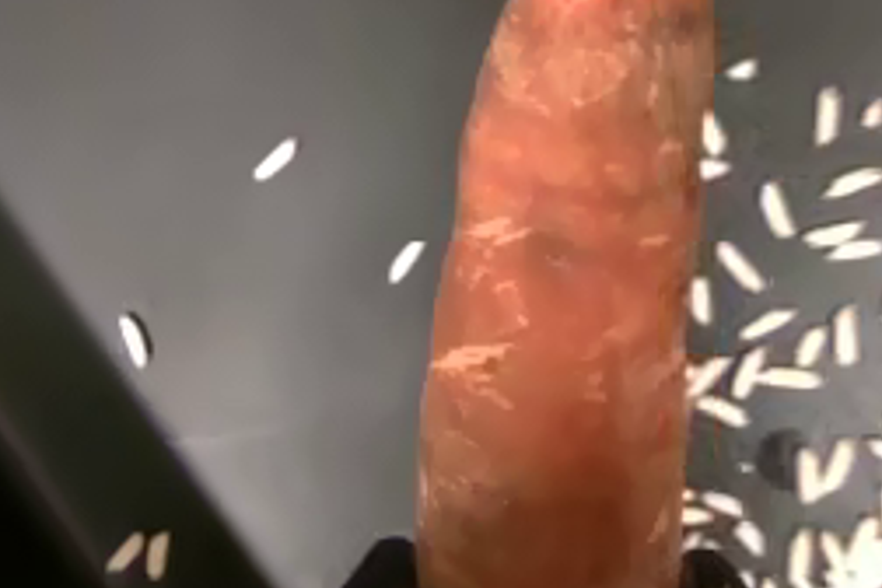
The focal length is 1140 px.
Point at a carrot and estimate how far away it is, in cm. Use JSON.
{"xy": [558, 344], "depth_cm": 8.1}
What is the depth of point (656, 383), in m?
0.084
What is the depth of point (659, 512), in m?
0.083
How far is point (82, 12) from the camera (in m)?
0.140
